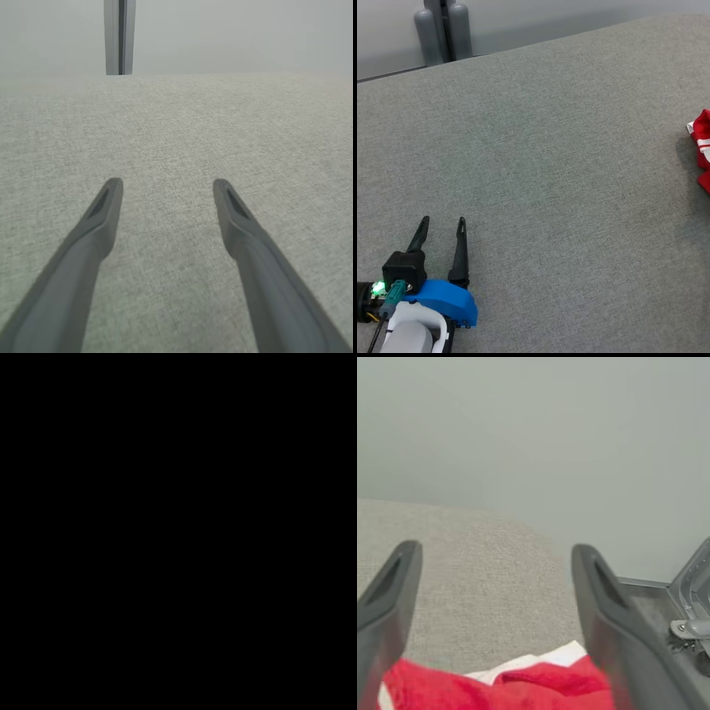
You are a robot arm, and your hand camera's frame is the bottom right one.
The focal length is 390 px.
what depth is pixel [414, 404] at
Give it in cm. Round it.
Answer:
around 57 cm
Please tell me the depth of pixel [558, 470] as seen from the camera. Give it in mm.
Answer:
around 708 mm
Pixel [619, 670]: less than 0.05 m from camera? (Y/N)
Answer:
N
